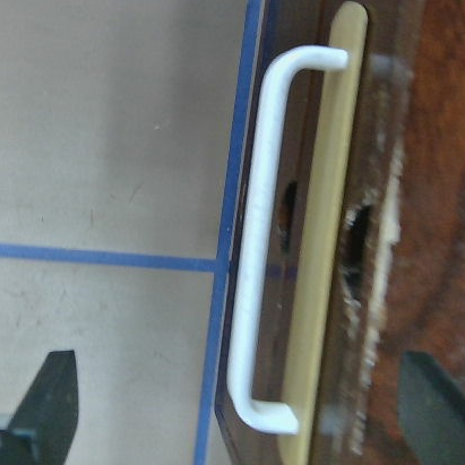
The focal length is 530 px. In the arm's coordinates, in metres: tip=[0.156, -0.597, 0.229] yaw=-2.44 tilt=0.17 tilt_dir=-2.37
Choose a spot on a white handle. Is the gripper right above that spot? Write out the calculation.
White handle: at (266, 416)
Spot straight below the gripper: (159, 186)
Gap right in the picture ≈ 0.032 m
Gap up in the picture ≈ -0.078 m
Picture right, in the arm's axes = (cos(yaw), sin(yaw)) = (cos(-2.44), sin(-2.44)) = (-0.764, -0.645)
Picture up, in the arm's axes = (-sin(yaw), cos(yaw)) = (0.645, -0.764)
Move = gap right × picture right + gap up × picture up = 0.032 × (-0.764, -0.645) + (-0.078) × (0.645, -0.764) = (-0.075, 0.039) m
Target = tip + move = (0.156, -0.597) + (-0.075, 0.039) = (0.081, -0.558) m
Length of the move = √((-0.075)² + 0.039²) = 0.085 m
Lined up (within 0.02 m)? 0.085 ≥ 0.02, so no
